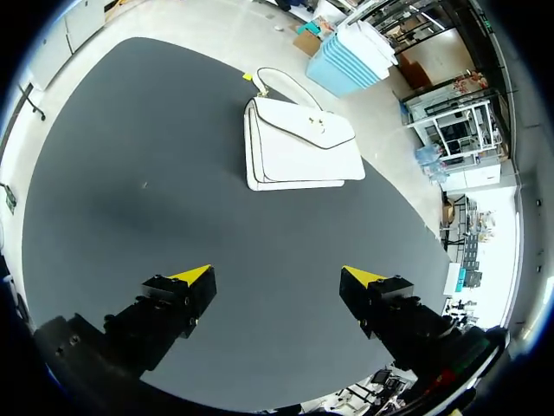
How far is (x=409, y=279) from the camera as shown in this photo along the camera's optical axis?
51.0cm

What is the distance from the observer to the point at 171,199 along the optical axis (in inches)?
8.81

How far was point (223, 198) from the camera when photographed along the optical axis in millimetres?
257

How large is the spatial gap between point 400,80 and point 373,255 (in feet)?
15.443

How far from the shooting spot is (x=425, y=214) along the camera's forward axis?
2.545 metres

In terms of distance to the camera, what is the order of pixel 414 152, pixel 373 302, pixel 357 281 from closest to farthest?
pixel 373 302 → pixel 357 281 → pixel 414 152

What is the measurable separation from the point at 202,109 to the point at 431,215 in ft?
13.585

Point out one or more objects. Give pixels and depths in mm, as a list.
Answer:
- bag (299, 146): 243 mm

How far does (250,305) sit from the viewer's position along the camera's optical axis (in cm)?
25.8

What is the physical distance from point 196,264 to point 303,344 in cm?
26.7

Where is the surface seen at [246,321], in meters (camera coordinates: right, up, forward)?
(-0.049, -0.185, 0.252)

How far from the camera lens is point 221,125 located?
263 millimetres

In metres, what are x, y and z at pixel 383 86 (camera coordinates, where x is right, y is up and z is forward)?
(1.912, 2.161, 2.357)

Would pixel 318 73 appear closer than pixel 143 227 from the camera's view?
No

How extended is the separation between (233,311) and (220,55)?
1.657 metres

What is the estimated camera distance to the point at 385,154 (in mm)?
1950

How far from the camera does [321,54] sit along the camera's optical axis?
1163 mm

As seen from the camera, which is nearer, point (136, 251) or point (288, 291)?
point (136, 251)
